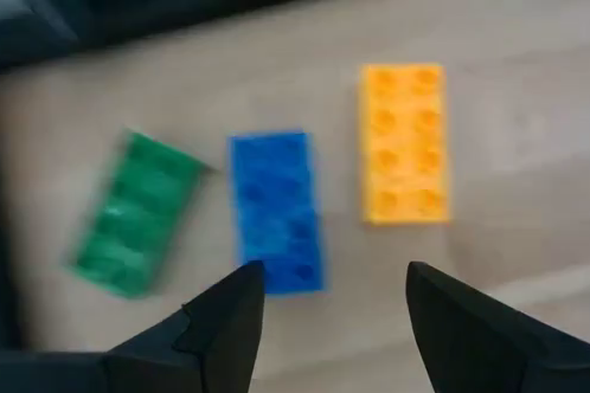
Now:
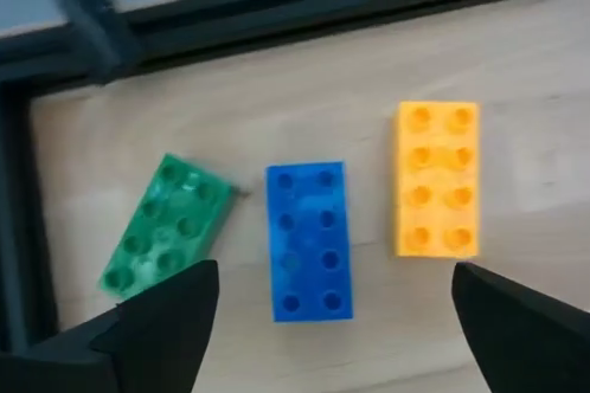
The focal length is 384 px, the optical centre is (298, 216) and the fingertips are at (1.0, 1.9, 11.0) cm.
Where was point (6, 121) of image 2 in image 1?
out of view
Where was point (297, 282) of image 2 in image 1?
[269, 255]
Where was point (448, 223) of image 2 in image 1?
[416, 187]
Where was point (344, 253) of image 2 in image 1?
[313, 224]
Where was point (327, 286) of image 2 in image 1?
[299, 257]
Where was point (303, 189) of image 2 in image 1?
[269, 160]
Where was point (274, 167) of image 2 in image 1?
[237, 139]
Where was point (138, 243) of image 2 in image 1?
[109, 225]
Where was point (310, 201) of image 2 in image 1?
[277, 172]
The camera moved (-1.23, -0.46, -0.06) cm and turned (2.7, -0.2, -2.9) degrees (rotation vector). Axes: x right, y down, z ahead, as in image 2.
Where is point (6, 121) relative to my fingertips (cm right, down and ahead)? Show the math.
Same point in image 1: out of view, so can't triangulate
Depth by eye: about 16.4 cm
Right of the camera: about -12.7 cm
Down from the camera: about -4.1 cm
From the fingertips = (right, down, depth) - fingertips = (-12.7, -4.1, 16.4) - (1.0, 1.9, 11.0) = (-13.7, -6.0, 5.4) cm
Between the fingers? no
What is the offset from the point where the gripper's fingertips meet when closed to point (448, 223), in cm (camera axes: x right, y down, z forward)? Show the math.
Same point in image 1: (416, 187)
Lens distortion: small
Without the rotation = (416, 187) rotated by (-2.7, 0.2, 2.9) degrees = (418, 211)
Shift in x = 418 - 448 = -30 px
Pixels from centre = 418 - 298 = 120 px
Depth = (focal length * move right - pixels from centre * move ahead) / shift = (384 * (-1.23) - 120 * (-0.06)) / (-30) = (-472.32 - (-7.2)) / (-30) = -465.12 / (-30) = 15.5 cm
Right of the camera = (x - centre x) * depth / focal length = (448 - 298) * 15.5 / 384 = 6.1 cm
Down from the camera = (y - centre y) * depth / focal length = (223 - 216) * 15.5 / 384 = 0.3 cm
From the fingertips = (right, down, depth) - fingertips = (6.1, 0.3, 15.5) - (1.0, 1.9, 11.0) = (5.1, -1.6, 4.5) cm
Between the fingers? no
